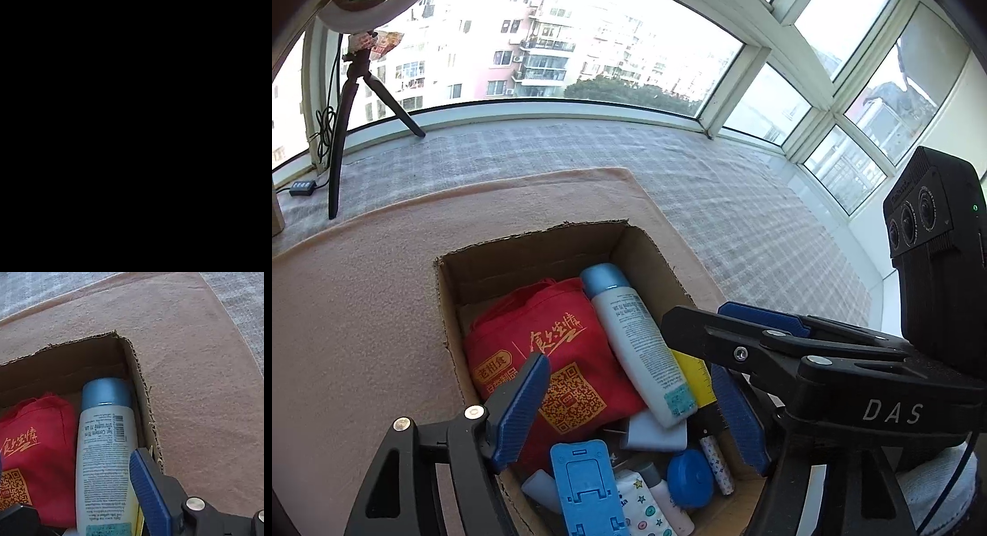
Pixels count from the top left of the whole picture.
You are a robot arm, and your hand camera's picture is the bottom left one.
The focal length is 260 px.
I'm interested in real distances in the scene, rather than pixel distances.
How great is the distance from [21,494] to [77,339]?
189mm

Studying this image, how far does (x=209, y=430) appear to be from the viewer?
221 millimetres

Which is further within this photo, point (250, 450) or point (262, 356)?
point (262, 356)

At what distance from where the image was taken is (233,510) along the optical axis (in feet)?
0.622

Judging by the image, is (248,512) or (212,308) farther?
(212,308)

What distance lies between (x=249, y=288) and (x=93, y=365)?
22.2 centimetres

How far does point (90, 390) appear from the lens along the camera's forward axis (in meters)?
0.217

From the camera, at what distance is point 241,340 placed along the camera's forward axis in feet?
0.816

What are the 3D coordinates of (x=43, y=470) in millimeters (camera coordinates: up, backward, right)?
(-51, -180, -64)

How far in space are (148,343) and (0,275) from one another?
349mm

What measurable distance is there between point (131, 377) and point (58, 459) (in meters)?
0.098

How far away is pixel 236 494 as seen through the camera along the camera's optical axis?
0.194m

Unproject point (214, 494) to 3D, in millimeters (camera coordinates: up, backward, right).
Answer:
(-74, -198, 71)

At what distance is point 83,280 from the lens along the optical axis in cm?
33.9

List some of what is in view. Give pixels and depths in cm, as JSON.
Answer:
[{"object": "white bottle", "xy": [107, 468], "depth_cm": 17.9}, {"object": "pink mat", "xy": [197, 363], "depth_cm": 24.9}]

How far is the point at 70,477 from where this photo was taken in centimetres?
18.9

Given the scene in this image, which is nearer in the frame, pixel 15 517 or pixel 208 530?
pixel 208 530

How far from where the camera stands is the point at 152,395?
0.801ft
